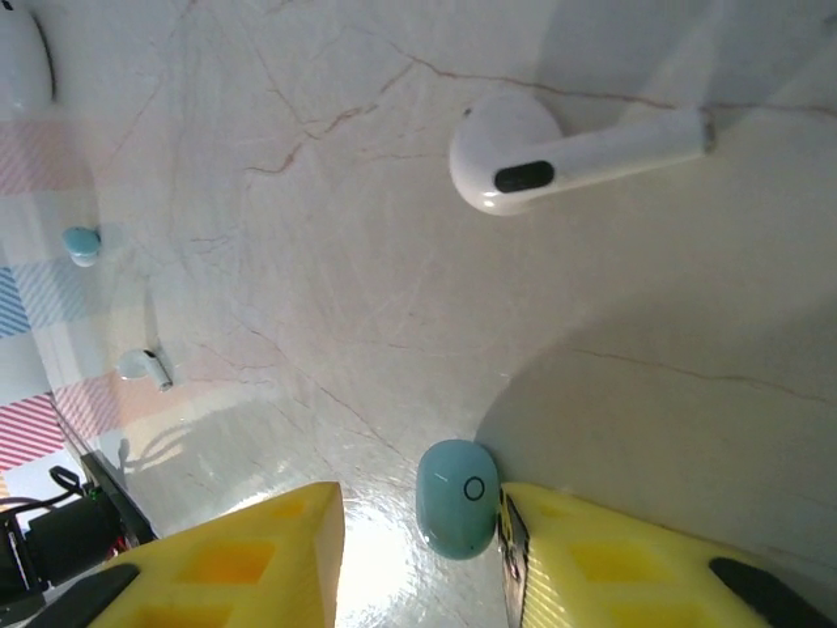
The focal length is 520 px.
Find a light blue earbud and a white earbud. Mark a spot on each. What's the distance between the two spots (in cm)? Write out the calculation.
Light blue earbud: pixel (458, 487), depth ~ 9.5 cm
White earbud: pixel (513, 156), depth ~ 6.3 cm
Gap in the image plane ~ 5.1 cm
Depth gap = 9.5 - 6.3 = 3.2 cm
Total distance = sqrt(gap in the image plane**2 + depth gap**2) = sqrt(5.1**2 + 3.2**2) = 6.0 cm
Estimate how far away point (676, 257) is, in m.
0.06
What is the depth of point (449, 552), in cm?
9.6
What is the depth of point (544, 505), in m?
0.08
